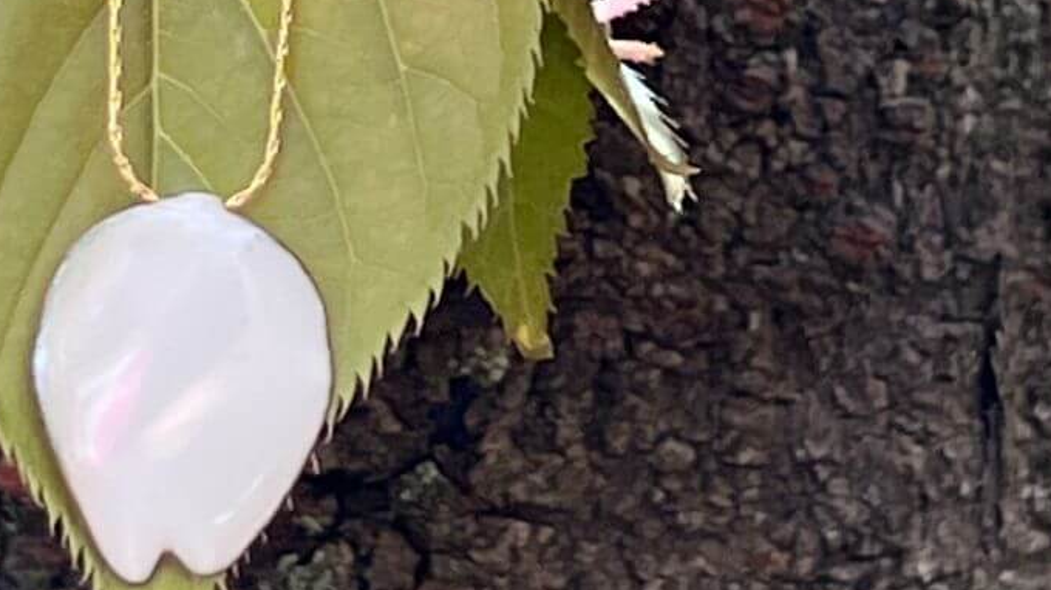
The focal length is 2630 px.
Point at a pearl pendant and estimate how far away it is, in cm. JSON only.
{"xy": [181, 380], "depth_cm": 17.7}
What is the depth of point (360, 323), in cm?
17.4
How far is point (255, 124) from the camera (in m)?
0.177
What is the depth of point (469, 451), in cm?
24.0
